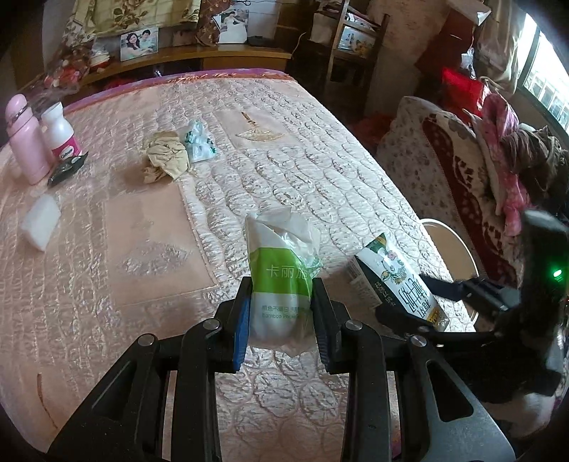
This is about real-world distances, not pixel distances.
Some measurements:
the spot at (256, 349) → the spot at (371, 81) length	63.6 inches
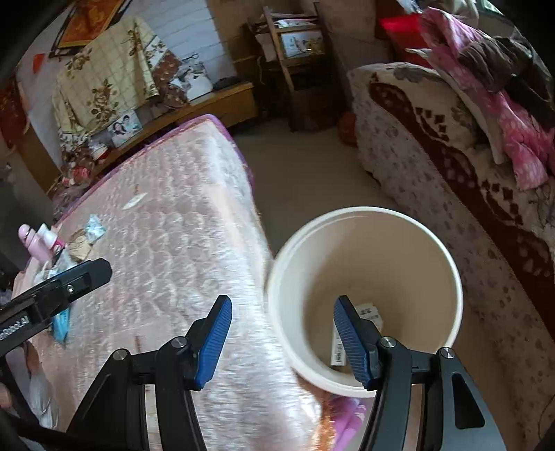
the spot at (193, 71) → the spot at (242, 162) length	46.3 inches
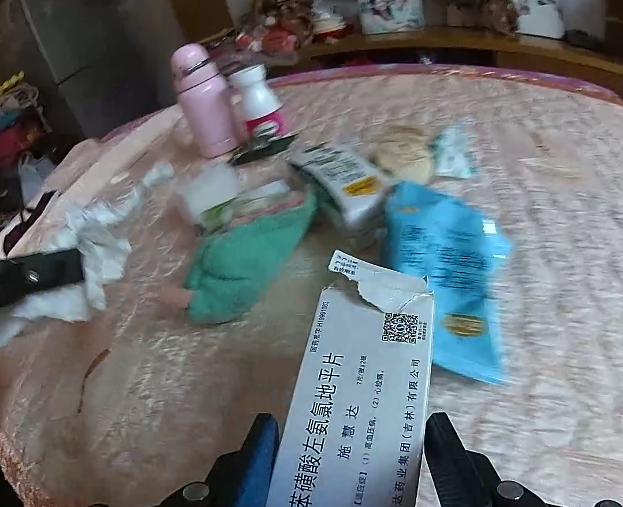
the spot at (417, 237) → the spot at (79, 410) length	10.8 inches
